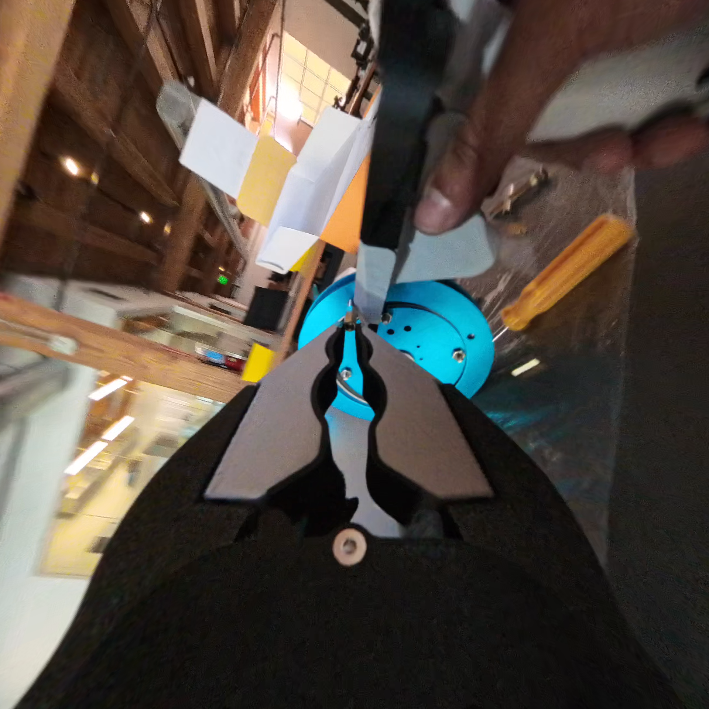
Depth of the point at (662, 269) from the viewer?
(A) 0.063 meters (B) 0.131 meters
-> (B)
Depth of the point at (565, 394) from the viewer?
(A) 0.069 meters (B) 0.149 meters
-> (B)
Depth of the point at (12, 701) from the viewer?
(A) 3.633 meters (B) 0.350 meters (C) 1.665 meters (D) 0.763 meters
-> (A)
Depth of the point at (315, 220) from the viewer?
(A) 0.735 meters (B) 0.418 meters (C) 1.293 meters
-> (A)
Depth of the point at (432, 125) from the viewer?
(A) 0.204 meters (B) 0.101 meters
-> (B)
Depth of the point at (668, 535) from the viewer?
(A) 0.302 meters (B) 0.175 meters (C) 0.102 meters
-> (C)
